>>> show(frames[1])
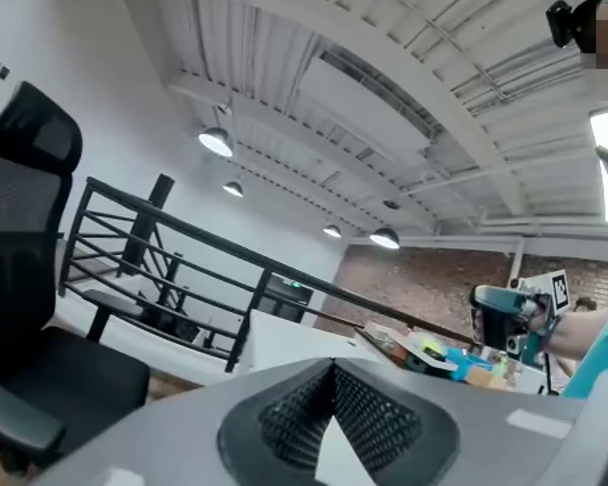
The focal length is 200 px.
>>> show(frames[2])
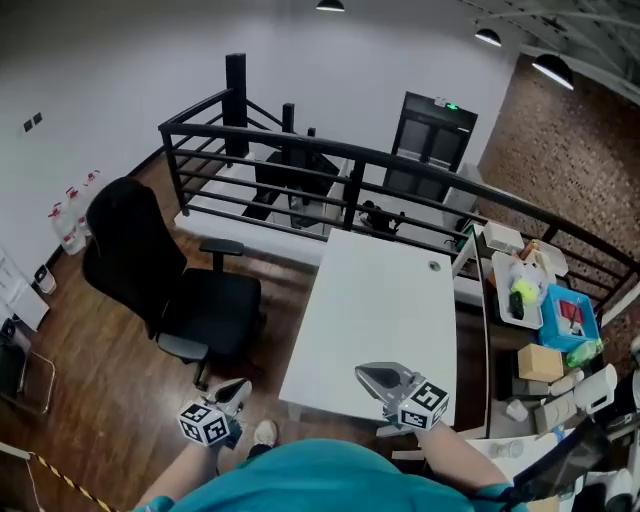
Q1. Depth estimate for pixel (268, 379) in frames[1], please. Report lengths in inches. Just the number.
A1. 3.1

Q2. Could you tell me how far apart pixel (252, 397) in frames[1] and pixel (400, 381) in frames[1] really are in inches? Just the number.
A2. 2.5

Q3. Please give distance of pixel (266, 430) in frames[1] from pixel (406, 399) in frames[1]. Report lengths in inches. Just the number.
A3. 2.1

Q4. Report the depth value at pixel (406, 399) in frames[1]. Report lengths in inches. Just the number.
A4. 2.2

